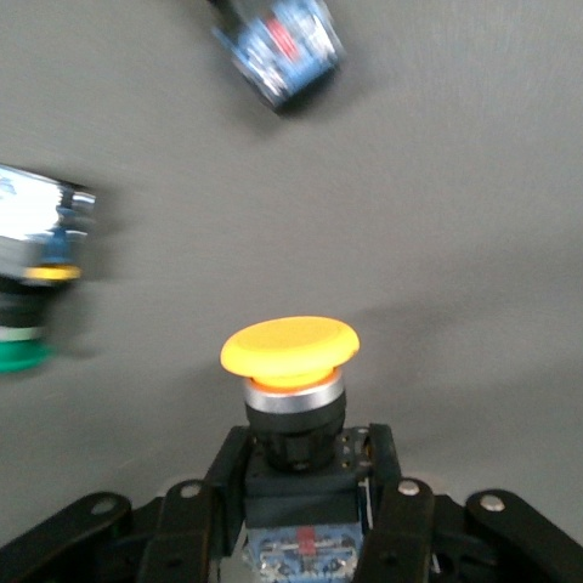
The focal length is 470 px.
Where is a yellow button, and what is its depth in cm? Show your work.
Location: (286, 355)
Edges: (228, 369), (357, 336)
Size in pixels = √((357 − 228)² + (369 − 336)²) = 133 px
True size ≈ 3.8 cm
Distance = focal length × true size ÷ size in pixels = 470 × 3.8 ÷ 133 = 13.4 cm
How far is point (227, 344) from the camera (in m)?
0.137
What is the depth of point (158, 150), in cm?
19.2
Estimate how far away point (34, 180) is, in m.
0.168
